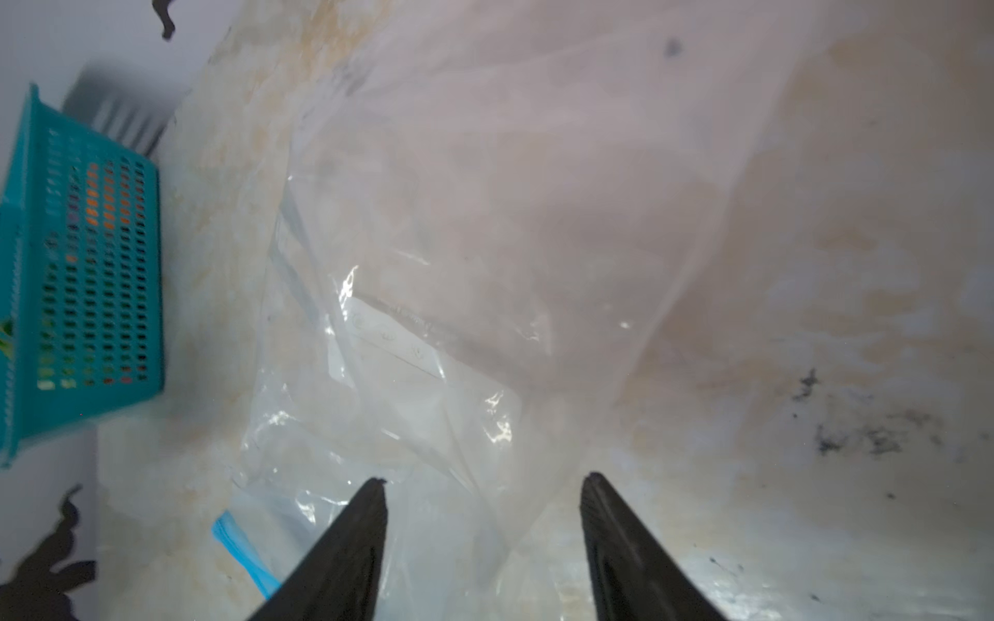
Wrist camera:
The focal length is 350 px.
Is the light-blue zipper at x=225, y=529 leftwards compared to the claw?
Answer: yes
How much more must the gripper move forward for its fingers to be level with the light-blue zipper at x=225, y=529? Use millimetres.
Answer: 118 mm forward.
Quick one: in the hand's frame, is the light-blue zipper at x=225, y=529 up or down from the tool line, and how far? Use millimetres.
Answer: 208 mm down.
